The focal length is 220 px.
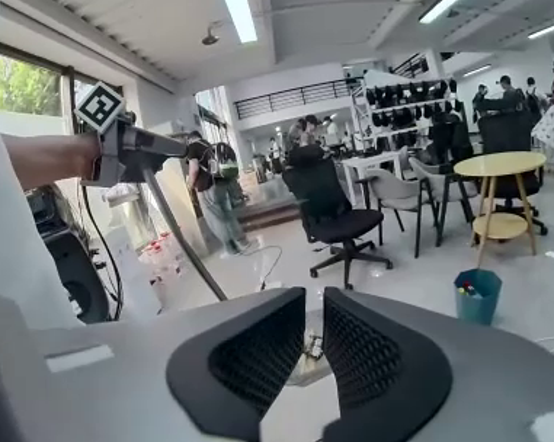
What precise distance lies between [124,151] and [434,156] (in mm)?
3132

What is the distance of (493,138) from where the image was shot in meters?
1.29

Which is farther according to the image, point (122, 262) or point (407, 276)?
point (122, 262)

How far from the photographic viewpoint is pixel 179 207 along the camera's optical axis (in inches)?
114.72

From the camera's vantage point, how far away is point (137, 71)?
2.42 m

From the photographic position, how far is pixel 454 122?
2076 mm

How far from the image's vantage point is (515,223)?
37.18 inches

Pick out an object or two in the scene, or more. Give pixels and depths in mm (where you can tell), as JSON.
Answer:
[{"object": "round table", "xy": [500, 188], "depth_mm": 1135}, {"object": "teal trash can", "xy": [480, 294]}, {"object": "black office chair", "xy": [339, 204], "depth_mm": 1918}]

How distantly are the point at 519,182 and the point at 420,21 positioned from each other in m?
2.73

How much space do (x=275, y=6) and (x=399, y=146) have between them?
2870 mm

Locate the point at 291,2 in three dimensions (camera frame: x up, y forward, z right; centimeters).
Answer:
(254.6, 183.5, 5.8)

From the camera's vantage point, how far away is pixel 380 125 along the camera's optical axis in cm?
310.9

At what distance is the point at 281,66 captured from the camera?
10.786 feet

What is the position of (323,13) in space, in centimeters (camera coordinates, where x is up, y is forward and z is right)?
(277.7, 213.4, 52.3)

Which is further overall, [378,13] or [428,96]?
[428,96]

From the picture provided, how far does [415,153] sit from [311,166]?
5.618 feet

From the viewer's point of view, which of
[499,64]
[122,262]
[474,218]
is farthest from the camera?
[499,64]

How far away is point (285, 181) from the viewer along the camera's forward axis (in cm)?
191.3
